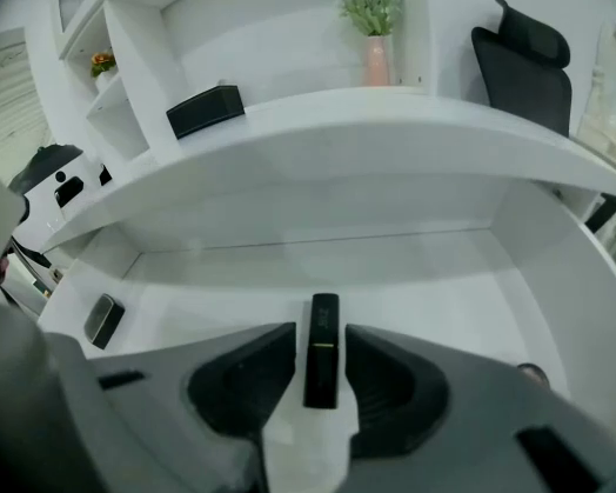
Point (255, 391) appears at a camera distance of 2.6 inches.
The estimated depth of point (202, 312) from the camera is 6.2 inches.
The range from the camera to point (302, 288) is 6.1 inches.
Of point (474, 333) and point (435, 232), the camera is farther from point (435, 232).
